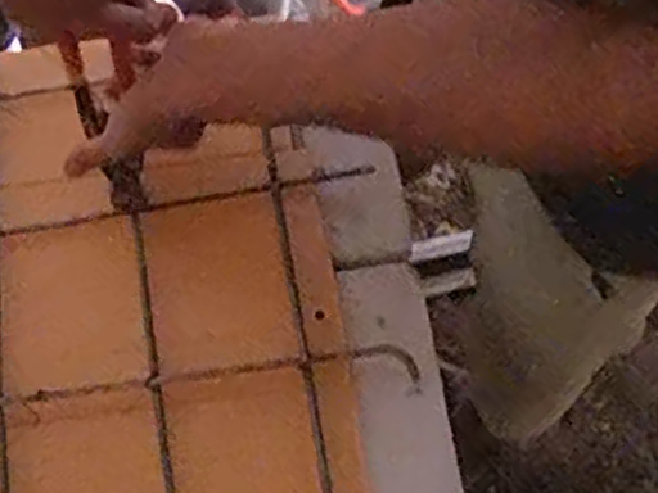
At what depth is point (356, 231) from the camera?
26.89 inches

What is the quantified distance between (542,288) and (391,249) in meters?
0.116

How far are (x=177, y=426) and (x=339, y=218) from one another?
0.203m

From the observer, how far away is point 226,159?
672 mm

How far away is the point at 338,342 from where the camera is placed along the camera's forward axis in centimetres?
65.7

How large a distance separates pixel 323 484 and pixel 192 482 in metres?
0.093

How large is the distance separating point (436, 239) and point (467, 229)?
0.024m

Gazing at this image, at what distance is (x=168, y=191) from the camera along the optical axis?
0.666 meters

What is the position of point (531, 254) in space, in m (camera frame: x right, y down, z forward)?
(0.147, 0.008, 0.656)

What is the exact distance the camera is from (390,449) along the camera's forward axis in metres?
0.632

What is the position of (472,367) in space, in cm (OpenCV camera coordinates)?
(10.3, 9.0, 63.8)

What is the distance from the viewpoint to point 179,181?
2.186ft

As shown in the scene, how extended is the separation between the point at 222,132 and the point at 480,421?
0.287 meters

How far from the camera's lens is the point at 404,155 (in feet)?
2.288

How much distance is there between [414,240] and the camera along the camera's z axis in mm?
680

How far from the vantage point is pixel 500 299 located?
0.652m

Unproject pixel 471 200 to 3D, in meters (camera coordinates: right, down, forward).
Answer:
(0.106, -0.033, 0.680)

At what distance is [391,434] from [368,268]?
12.8cm
